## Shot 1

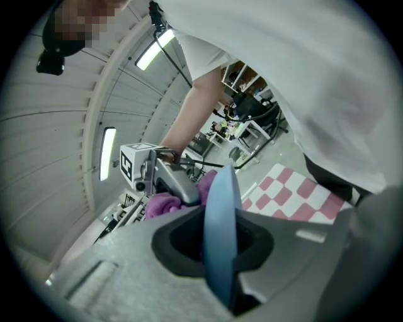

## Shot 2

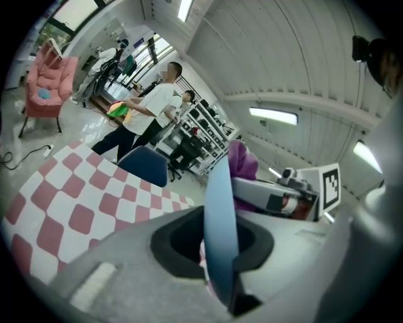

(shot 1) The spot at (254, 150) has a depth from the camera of 2.47 meters.
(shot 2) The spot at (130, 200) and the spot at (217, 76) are 3.59 meters apart.
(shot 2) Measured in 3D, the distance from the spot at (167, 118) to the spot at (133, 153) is 1.09 meters.
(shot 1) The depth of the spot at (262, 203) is 0.45 meters.
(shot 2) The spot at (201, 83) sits 6.51 meters from the camera.
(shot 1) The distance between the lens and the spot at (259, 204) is 0.47 meters.
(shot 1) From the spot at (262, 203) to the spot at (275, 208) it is 0.08 meters.
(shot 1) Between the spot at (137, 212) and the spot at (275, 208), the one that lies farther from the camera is the spot at (137, 212).
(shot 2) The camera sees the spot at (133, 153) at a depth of 0.59 meters.
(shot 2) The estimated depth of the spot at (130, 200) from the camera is 0.32 meters.
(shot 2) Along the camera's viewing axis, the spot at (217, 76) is 2.42 meters out.
